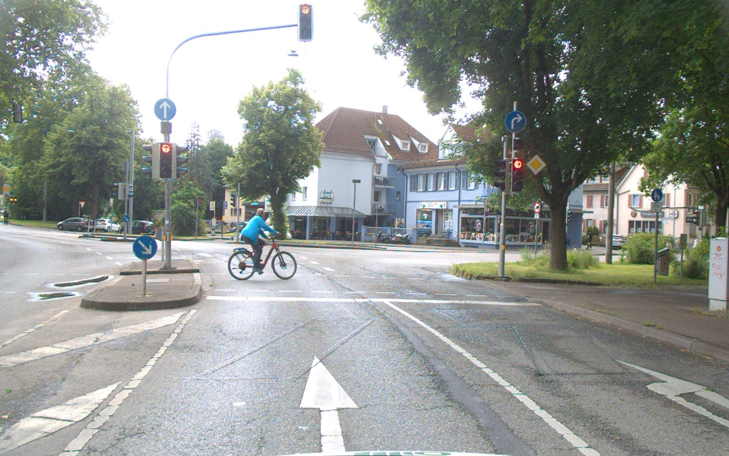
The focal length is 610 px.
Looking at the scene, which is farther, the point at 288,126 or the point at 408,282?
the point at 288,126

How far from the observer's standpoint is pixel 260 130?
43.4m

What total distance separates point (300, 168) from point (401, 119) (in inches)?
1258

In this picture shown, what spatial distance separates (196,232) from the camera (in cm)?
5075

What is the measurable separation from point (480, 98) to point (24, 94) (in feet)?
78.0

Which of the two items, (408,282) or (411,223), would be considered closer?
(408,282)

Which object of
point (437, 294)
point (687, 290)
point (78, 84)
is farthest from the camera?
point (78, 84)

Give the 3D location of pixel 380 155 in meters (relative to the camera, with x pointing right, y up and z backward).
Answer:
(1.11, 7.45, -69.77)

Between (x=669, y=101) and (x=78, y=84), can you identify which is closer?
(x=669, y=101)

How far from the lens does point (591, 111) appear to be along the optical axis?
1746 cm

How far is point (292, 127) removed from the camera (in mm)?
40882

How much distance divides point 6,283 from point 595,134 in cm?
1757

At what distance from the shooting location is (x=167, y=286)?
1259 cm

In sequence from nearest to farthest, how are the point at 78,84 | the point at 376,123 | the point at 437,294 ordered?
the point at 437,294 → the point at 78,84 → the point at 376,123

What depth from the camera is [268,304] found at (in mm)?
11182

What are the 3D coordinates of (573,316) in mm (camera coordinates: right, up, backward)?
(3645, -1577, -11036)

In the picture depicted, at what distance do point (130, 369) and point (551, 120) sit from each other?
17369mm

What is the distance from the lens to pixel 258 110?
42.5 meters

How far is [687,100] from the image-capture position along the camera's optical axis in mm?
15737

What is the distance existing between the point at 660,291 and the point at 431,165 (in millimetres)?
42180

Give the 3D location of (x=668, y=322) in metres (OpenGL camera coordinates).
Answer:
(4.63, -1.45, -9.53)

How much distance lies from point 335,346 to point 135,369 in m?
2.37

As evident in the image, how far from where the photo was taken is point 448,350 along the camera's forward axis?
24.5 ft
